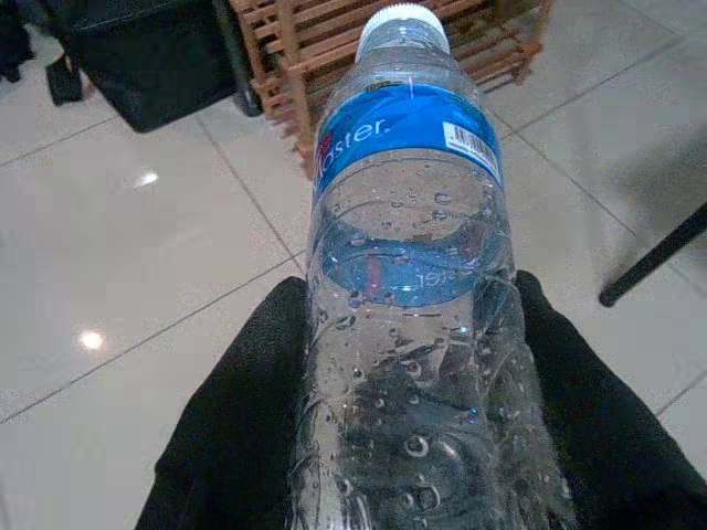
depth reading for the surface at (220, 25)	78.6 centimeters
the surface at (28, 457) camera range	64.4 centimeters
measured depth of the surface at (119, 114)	94.7 centimeters
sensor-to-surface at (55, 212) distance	83.9 centimeters
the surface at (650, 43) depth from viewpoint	104.3 centimeters
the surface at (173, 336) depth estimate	72.9 centimeters
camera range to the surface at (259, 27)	73.8 centimeters
